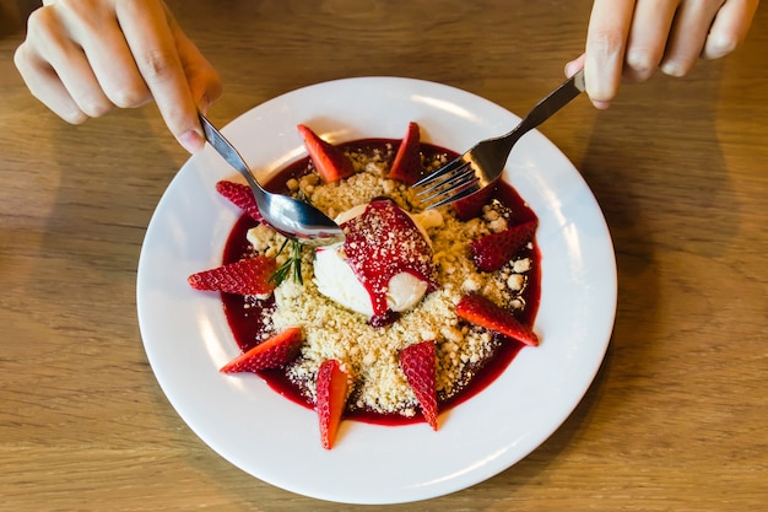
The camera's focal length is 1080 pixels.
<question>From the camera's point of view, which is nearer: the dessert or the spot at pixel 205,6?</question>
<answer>the dessert</answer>
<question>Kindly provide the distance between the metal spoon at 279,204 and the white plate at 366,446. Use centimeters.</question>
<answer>13.5 cm</answer>
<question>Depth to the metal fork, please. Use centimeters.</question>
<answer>58.7 cm</answer>
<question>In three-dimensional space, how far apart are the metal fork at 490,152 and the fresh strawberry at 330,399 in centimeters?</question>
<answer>15.8 cm</answer>
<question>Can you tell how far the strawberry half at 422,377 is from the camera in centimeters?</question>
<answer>56.3 cm</answer>
